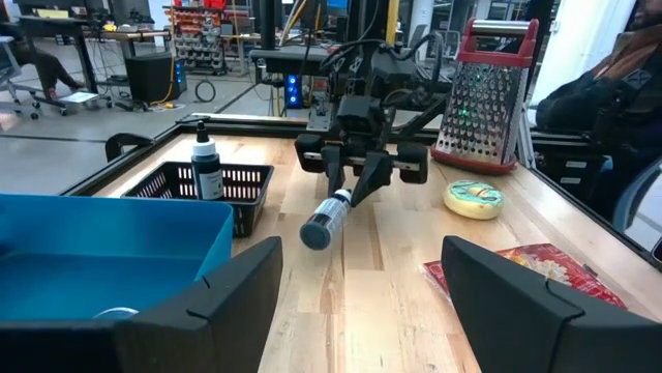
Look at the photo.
Question: Moving the black basket @ column 169, row 182 which way, right or left, would make it more off-centre in the picture?
Answer: Left

Question: Where would you grab the black basket @ column 169, row 182, its right or left side, to pull it in toward the middle of the image?
Answer: Right

